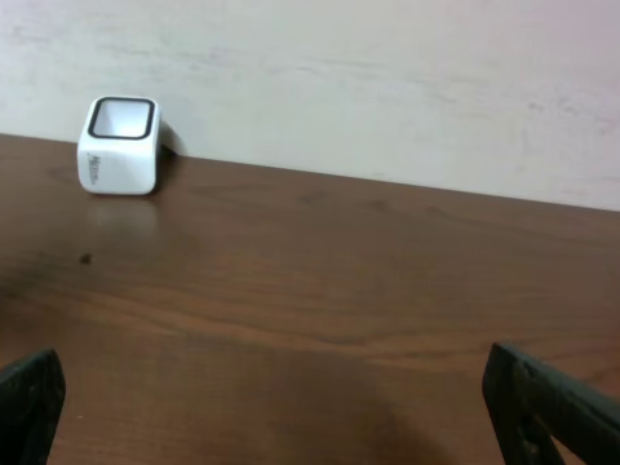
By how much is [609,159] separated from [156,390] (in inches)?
23.58

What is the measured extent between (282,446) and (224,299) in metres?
0.136

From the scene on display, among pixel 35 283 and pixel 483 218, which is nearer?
pixel 35 283

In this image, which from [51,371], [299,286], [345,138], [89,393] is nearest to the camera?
[51,371]

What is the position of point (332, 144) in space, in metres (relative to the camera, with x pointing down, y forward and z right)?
(-0.119, 0.572, 0.029)

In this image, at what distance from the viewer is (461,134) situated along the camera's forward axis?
22.00 inches

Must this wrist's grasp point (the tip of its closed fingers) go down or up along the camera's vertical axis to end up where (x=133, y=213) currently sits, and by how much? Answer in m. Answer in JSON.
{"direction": "up", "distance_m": 0.055}

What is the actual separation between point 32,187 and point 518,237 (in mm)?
574

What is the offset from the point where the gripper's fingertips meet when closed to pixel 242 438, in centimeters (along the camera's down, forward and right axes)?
(9.1, 15.7, -3.1)

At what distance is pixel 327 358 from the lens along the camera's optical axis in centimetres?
31.5

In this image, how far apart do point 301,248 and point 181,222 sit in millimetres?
133

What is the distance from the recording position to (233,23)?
1.640 ft

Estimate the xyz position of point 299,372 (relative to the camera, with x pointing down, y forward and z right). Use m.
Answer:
(0.100, 0.300, -0.008)

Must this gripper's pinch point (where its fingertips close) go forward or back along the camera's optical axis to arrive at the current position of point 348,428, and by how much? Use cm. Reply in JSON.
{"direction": "forward", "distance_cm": 17.5}

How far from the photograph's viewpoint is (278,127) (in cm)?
56.3

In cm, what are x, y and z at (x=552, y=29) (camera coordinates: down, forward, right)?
(-22.9, 49.6, 27.0)

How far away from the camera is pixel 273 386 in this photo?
286mm

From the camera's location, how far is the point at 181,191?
0.500m

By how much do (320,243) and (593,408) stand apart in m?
0.378

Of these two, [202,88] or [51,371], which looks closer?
[51,371]

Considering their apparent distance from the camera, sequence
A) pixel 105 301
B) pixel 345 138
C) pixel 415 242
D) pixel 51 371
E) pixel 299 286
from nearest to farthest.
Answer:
pixel 51 371 < pixel 105 301 < pixel 299 286 < pixel 415 242 < pixel 345 138

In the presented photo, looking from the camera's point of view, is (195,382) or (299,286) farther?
(299,286)

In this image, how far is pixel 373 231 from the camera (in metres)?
0.480

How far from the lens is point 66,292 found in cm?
33.1

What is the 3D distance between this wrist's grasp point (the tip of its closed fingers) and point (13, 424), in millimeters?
50

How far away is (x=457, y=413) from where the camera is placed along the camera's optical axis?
291 mm

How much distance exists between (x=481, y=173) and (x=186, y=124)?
405 millimetres
